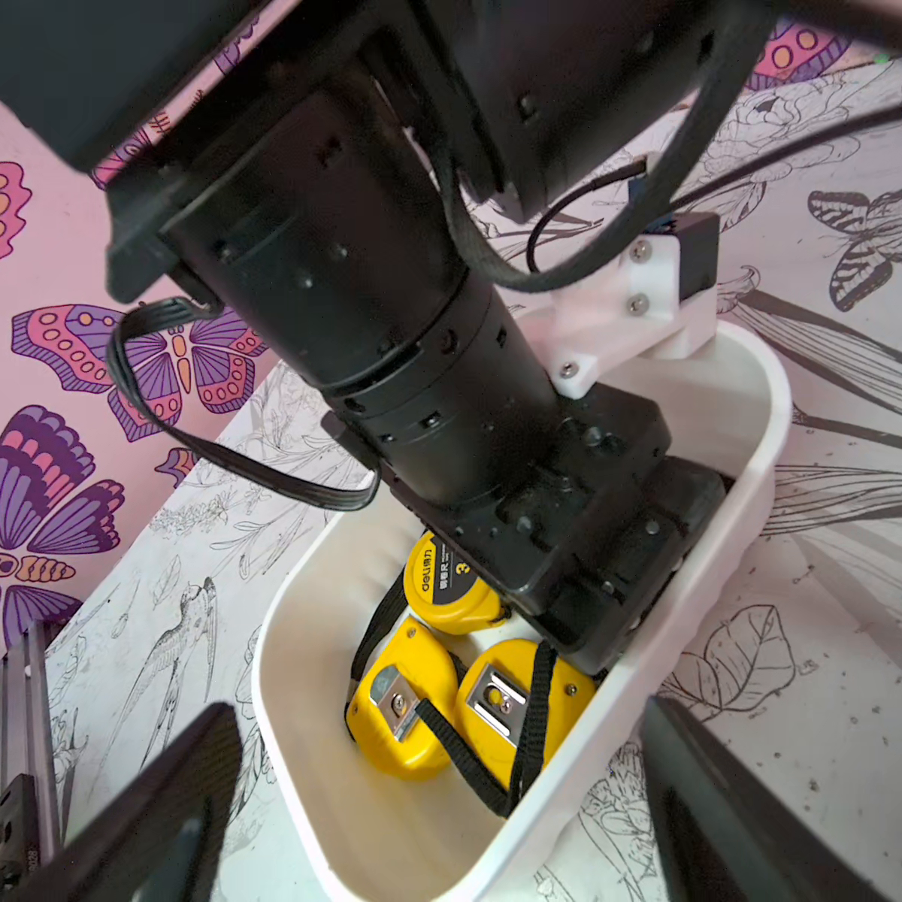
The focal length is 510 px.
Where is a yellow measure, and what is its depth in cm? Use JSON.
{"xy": [460, 606], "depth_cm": 24.4}
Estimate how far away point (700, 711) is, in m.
0.195
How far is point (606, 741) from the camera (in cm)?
16.6
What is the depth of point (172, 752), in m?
0.079
